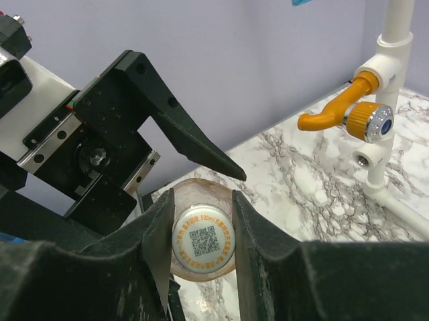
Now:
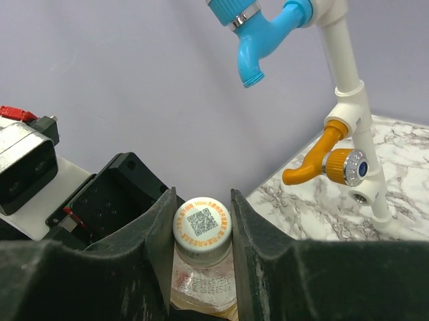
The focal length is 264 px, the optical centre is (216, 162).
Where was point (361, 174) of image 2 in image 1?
[383, 132]
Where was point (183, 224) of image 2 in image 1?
moved
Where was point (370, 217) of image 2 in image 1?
[362, 182]
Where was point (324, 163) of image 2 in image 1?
[346, 114]
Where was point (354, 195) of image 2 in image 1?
[357, 157]
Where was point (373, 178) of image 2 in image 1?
[381, 143]
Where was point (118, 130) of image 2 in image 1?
[127, 40]
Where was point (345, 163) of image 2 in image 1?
[370, 117]
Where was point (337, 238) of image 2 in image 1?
[325, 195]
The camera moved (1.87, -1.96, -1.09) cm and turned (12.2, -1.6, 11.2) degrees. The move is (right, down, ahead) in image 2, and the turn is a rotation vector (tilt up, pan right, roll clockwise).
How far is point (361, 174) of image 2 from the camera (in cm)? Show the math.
Same point in image 1: (383, 132)
Lens distortion: small
Without the rotation = (383, 132) rotated by (-12.2, 1.6, -11.2) degrees = (387, 155)
Shift in x = 387 - 361 = 26 px
Pixels from centre = 387 - 216 = 171 px
Depth = (focal length * move right - pixels from centre * move ahead) / shift = (264 * 1.87 - 171 * (-1.09)) / 26 = (493.68 - (-186.39)) / 26 = 680.07 / 26 = 26.2 cm
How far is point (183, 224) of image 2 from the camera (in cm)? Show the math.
Same point in image 1: it moved, so can't triangulate
Estimated depth: about 12.0 cm
